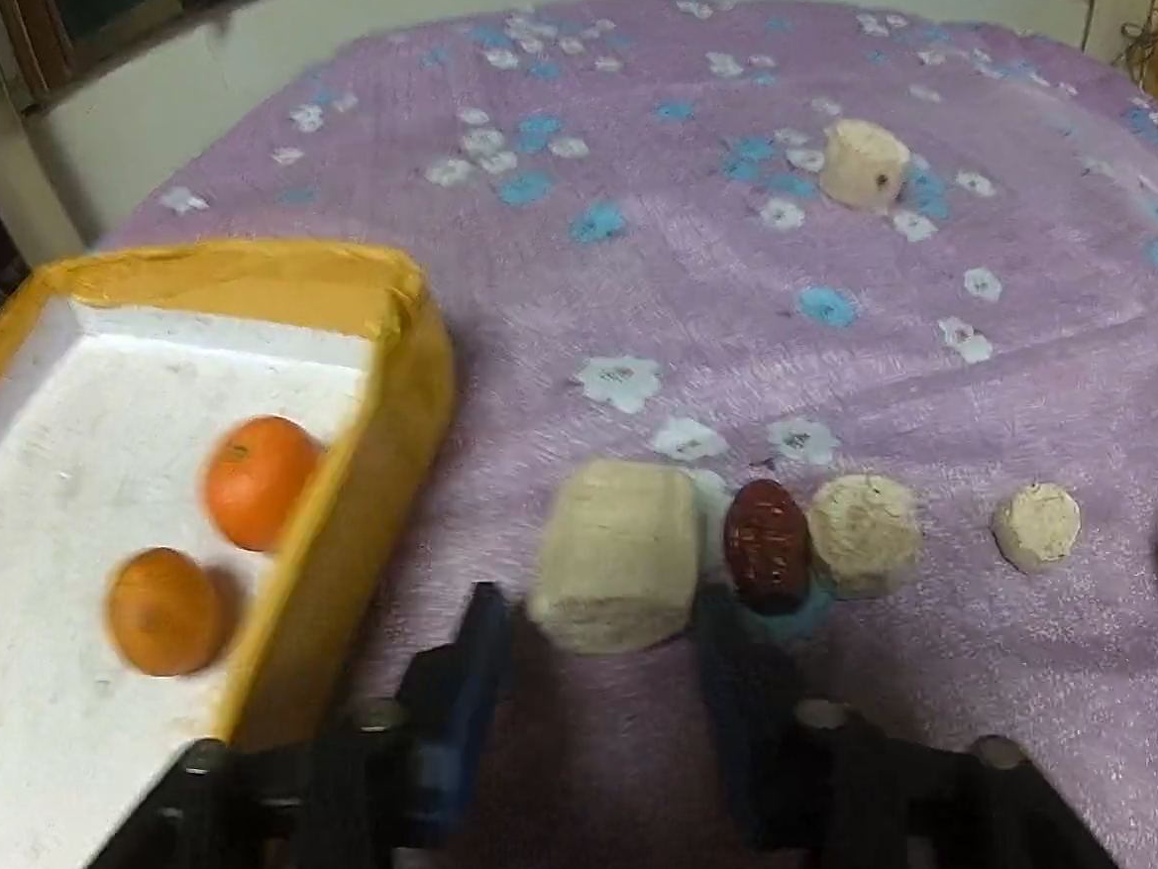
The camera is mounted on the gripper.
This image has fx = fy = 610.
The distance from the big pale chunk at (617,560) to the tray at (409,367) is 2.6 inches.
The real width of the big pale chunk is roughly 1.2 inches.
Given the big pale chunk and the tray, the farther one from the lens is the tray.
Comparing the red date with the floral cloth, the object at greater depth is the floral cloth.
